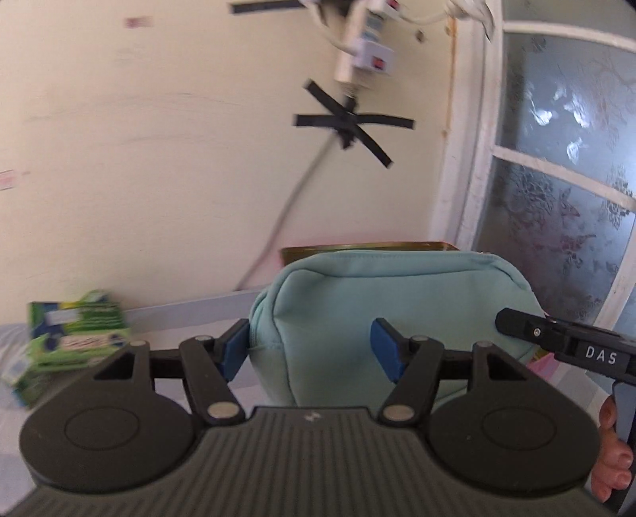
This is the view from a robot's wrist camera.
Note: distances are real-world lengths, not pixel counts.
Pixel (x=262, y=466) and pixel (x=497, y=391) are 0.057 meters apart.
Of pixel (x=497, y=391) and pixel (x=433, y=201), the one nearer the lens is pixel (x=497, y=391).
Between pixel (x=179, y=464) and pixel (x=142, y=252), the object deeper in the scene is pixel (x=142, y=252).
